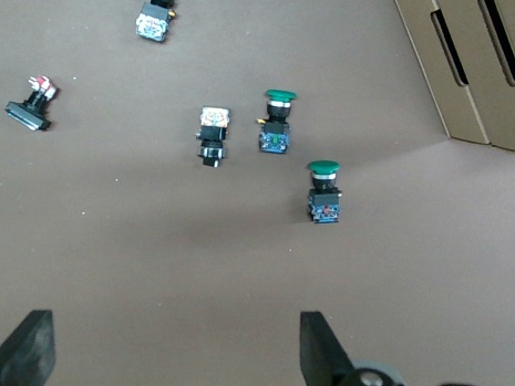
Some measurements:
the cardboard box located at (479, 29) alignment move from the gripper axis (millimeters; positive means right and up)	278, 158
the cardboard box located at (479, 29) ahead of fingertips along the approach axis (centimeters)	25.5
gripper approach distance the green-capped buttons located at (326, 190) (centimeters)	39.0
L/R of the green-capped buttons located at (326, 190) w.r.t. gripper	right
